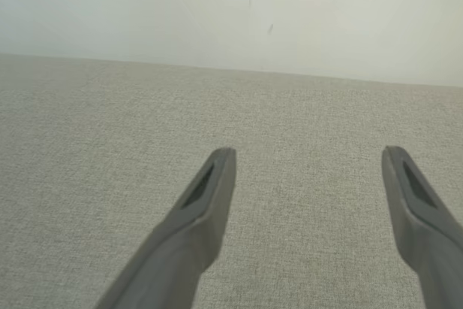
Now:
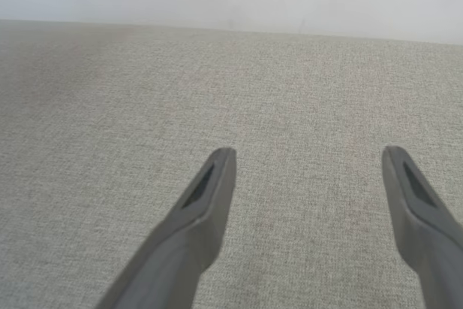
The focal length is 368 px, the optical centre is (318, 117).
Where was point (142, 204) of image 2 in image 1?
[132, 201]
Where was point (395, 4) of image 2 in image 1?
[341, 47]
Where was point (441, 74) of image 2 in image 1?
[368, 105]
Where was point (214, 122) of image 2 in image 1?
[187, 141]
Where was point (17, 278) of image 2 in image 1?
[38, 253]
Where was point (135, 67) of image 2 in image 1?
[120, 97]
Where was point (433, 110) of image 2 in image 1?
[357, 133]
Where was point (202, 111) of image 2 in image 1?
[177, 133]
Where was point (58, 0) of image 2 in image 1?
[40, 35]
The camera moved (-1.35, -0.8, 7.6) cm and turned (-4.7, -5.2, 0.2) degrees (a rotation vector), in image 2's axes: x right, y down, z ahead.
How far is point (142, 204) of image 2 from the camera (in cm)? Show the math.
In image 1: (132, 201)
Lens distortion: small
Without the rotation = (132, 201) rotated by (4.7, 5.2, -0.2) degrees = (175, 168)
Shift in y = 168 - 204 = -36 px
Pixels from centre = 168 - 117 = 51 px
Depth = (focal length * move down - pixels from centre * move ahead) / shift = (368 * (-0.8) - 51 * 7.6) / (-36) = (-294.4 - 387.6) / (-36) = -682 / (-36) = 18.9 cm
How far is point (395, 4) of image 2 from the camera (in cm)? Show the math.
In image 1: (341, 47)
Lens distortion: small
Without the rotation = (341, 47) rotated by (4.7, 5.2, -0.2) degrees = (375, 14)
Shift in x = 375 - 395 = -20 px
Pixels from centre = 375 - 318 = 57 px
Depth = (focal length * move right - pixels from centre * move ahead) / shift = (368 * (-1.35) - 57 * 7.6) / (-20) = (-496.8 - 433.2) / (-20) = -930 / (-20) = 46.5 cm
